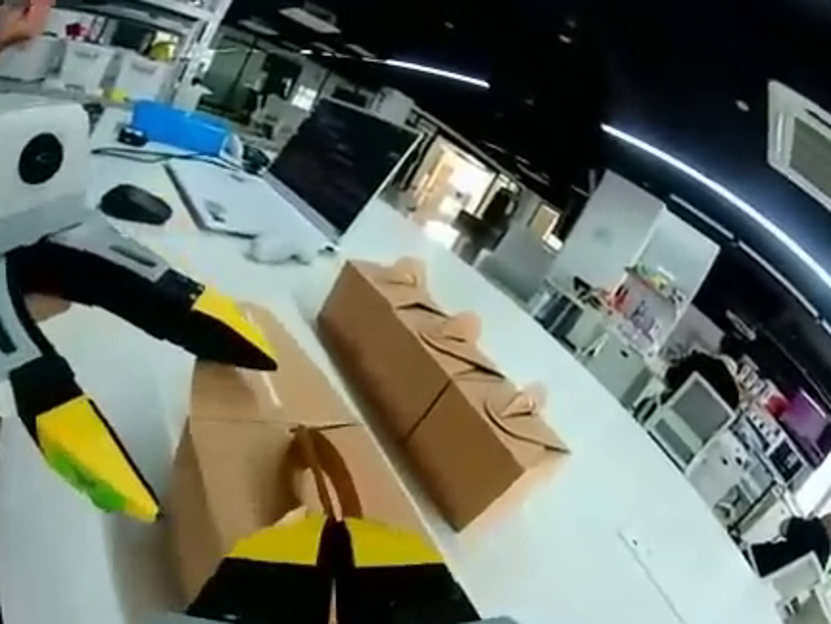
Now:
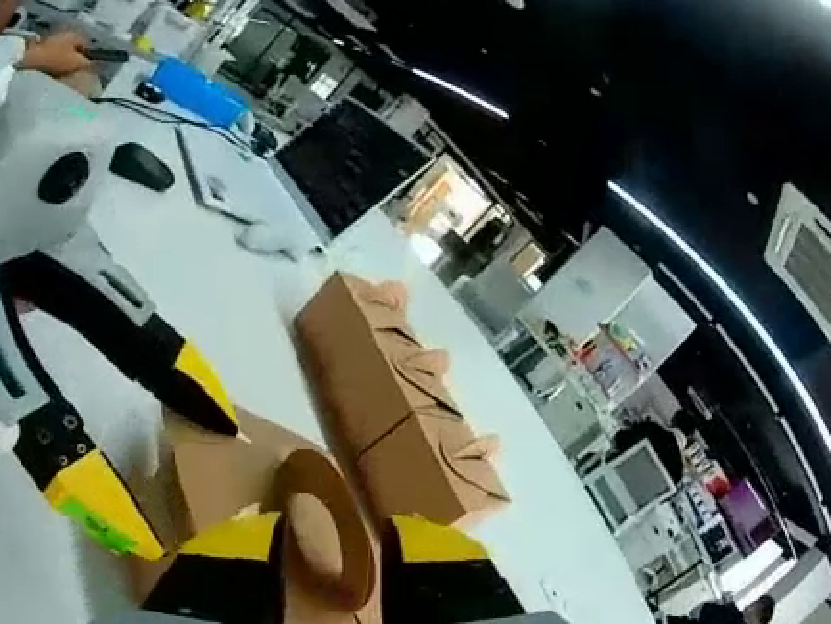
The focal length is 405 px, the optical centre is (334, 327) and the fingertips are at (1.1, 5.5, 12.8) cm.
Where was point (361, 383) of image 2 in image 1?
[394, 363]
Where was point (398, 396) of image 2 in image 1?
[433, 367]
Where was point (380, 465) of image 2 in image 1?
[430, 440]
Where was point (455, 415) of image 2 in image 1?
[496, 377]
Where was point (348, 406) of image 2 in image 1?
[386, 389]
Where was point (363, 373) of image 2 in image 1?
[394, 353]
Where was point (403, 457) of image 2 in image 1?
[451, 429]
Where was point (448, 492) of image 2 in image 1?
[503, 452]
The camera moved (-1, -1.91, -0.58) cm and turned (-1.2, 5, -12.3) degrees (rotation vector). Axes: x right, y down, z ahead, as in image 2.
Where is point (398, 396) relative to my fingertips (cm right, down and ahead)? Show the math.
Match in image 1: (433, 367)
Lens distortion: small
Without the rotation = (433, 367) rotated by (1.2, -5, 12.3) degrees = (387, 374)
Parallax in y = 374 - 396 = -22 px
Pixels from centre = 374 - 327 = 47 px
Depth = (focal length · move down - pixels from centre · move ahead) / parallax = (405 · (-1.91) - 47 · (-0.58)) / (-22) = (-773.55 - (-27.26)) / (-22) = -746.29 / (-22) = 33.9 cm
Right of the camera = (x - centre x) · depth / focal length = (398 - 334) · 33.9 / 405 = 5.4 cm
Down from the camera = (y - centre y) · depth / focal length = (396 - 327) · 33.9 / 405 = 5.8 cm
Offset = (right, down, depth) - fingertips = (5.4, 5.8, 33.9) - (1.1, 5.5, 12.8) = (4.3, 0.3, 21.1) cm
Would closing now pinch that exact spot? no
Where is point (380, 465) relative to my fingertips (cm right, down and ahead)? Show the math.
Match in image 1: (430, 440)
Lens distortion: small
Without the rotation = (430, 440) rotated by (1.2, -5, 12.3) degrees = (368, 443)
Parallax in y = 443 - 465 = -22 px
Pixels from centre = 443 - 327 = 116 px
Depth = (focal length · move down - pixels from centre · move ahead) / parallax = (405 · (-1.91) - 116 · (-0.58)) / (-22) = (-773.55 - (-67.28)) / (-22) = -706.27 / (-22) = 32.1 cm
Right of the camera ≈ 3.8 cm
Down from the camera ≈ 11.4 cm
Offset = (right, down, depth) - fingertips = (3.8, 11.4, 32.1) - (1.1, 5.5, 12.8) = (2.7, 5.9, 19.3) cm
Would closing now pinch that exact spot? no
